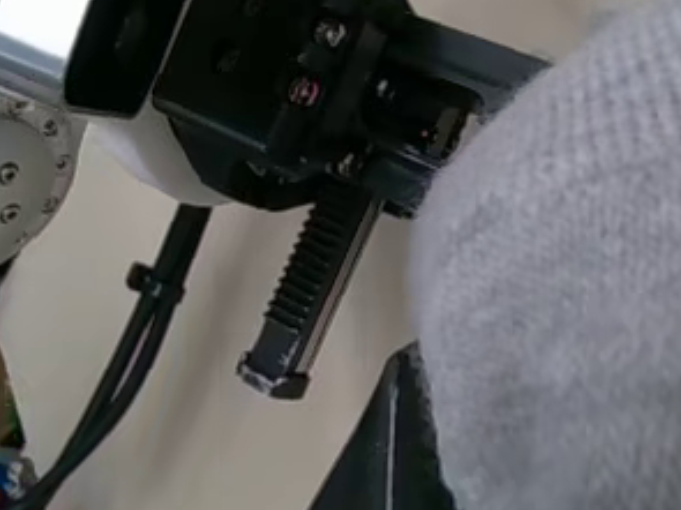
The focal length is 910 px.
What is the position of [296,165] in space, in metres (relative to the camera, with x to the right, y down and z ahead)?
(-0.007, -0.015, 0.148)

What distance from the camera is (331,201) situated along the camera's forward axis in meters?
0.18

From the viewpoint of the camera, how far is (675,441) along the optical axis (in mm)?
55

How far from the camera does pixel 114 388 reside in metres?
0.27

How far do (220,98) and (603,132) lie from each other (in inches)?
3.60

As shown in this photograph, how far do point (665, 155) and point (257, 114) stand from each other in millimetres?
94

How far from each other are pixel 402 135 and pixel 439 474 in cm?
9.9

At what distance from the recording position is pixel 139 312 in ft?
0.86

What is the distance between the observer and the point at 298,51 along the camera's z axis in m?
0.14

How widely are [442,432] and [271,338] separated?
0.386 feet

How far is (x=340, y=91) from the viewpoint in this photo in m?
0.15

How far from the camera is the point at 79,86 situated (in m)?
0.10

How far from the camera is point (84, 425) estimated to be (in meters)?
0.27

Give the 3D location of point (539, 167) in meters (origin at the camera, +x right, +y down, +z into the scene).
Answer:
(0.014, -0.006, 0.064)

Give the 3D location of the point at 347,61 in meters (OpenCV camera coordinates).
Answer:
(0.001, -0.031, 0.145)

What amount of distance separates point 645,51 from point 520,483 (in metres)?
0.03

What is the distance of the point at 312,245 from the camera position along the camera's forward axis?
0.18 meters
